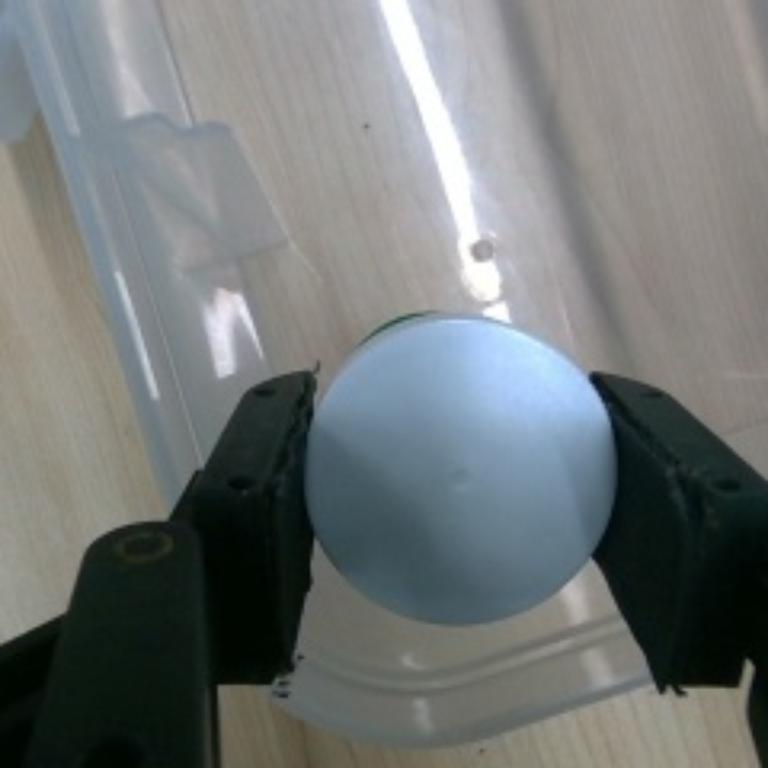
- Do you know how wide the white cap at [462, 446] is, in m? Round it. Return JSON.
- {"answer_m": 0.04}
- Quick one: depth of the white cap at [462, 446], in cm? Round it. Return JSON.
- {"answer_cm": 9}
